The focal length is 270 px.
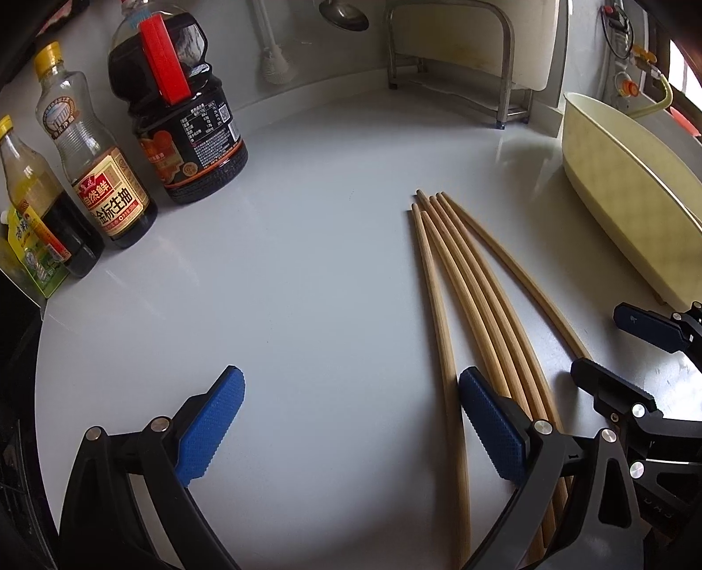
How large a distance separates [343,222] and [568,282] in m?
0.159

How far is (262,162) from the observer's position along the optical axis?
0.256m

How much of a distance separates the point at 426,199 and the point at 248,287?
0.135m

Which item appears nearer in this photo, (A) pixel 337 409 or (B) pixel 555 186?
(A) pixel 337 409

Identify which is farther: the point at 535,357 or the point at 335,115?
the point at 335,115

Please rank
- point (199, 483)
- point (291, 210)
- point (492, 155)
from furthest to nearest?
1. point (492, 155)
2. point (291, 210)
3. point (199, 483)

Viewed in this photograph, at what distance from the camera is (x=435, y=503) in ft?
0.274

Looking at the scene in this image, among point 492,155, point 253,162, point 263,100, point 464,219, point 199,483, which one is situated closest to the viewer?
point 199,483

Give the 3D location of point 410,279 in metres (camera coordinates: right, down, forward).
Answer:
(0.034, -0.003, 0.150)

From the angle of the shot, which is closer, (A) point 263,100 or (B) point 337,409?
(B) point 337,409

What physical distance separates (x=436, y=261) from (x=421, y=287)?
0.021m

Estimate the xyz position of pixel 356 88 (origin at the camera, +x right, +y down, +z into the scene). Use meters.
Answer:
(0.008, -0.314, 0.350)

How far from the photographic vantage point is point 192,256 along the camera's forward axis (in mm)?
188

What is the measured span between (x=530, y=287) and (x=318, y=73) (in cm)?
39.2

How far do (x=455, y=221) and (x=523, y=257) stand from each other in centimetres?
5.2

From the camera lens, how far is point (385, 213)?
0.602ft

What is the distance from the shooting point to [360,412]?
113 millimetres

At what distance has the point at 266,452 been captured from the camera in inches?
4.14

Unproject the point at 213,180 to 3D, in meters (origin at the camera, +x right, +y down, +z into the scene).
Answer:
(-0.134, -0.103, 0.226)

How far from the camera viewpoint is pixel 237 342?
0.141 meters

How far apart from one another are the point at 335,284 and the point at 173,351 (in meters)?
0.113

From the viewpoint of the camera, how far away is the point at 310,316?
0.145 metres

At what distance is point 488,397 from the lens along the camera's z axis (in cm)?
8.4
